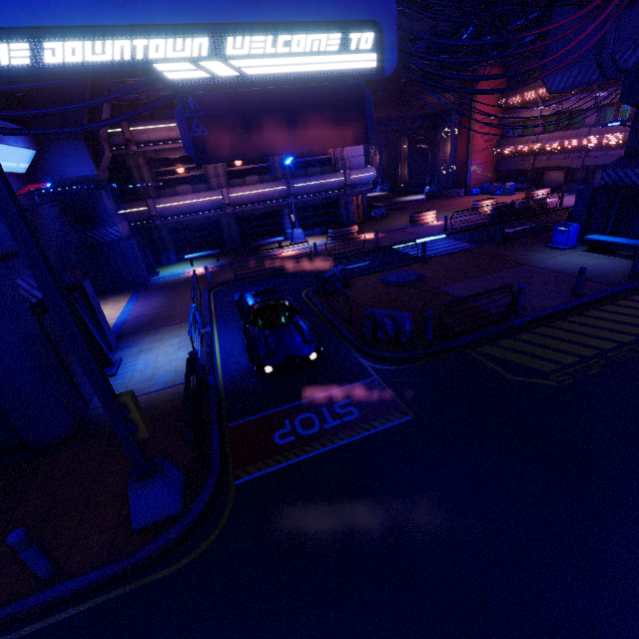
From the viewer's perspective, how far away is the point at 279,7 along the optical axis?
12.6 ft

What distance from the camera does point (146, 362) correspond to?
11.1m

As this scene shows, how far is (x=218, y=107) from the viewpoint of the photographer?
13.1 feet

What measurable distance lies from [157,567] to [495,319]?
36.1 feet

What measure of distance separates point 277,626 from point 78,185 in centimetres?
1088

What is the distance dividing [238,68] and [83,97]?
1873 centimetres

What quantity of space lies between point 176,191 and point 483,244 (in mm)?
21087

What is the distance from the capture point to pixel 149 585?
503 centimetres

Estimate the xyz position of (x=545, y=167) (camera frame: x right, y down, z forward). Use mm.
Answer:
(23225, -15637, 32812)

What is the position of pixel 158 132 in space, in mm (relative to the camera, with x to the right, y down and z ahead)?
(-10464, -12149, 20734)

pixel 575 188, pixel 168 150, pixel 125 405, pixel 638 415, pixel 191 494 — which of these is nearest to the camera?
pixel 125 405

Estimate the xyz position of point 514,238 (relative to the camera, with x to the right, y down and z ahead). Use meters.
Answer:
(11.80, -4.92, 19.31)

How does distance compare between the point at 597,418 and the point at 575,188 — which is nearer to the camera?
the point at 597,418

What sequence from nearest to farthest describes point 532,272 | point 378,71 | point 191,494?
point 378,71 → point 191,494 → point 532,272

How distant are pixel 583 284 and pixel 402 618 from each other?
13355 millimetres

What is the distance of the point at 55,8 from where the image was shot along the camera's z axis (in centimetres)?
325

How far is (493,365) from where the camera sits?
29.1ft

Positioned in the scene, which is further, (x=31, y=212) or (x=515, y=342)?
(x=31, y=212)

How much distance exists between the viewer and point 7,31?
3219 millimetres

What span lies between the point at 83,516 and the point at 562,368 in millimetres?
11377

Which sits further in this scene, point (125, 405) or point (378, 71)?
point (125, 405)

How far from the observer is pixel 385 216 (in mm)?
32062

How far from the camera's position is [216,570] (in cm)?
510
